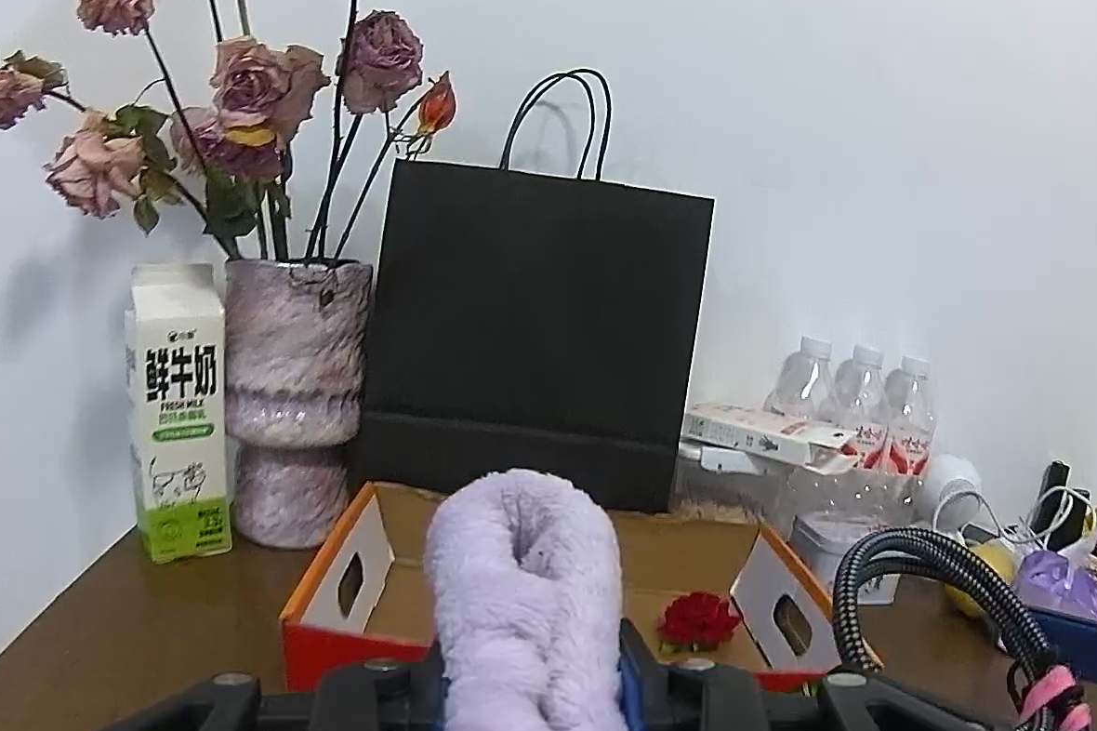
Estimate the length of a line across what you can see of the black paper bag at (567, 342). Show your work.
True size ≈ 25.4 cm
Edge pixels: (371, 314), (689, 360)
Apparent size = √((689 − 371)² + (360 − 314)²) = 321 px
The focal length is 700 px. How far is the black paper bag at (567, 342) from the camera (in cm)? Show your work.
Distance = focal length × true size ÷ apparent size = 700 × 25.4 ÷ 321 = 55.4 cm
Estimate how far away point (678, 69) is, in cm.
58.2
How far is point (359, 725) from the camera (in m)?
0.083
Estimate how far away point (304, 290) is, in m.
0.502
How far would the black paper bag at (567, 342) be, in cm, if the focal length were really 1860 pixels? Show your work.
Distance = focal length × true size ÷ apparent size = 1860 × 25.4 ÷ 321 = 147.2 cm
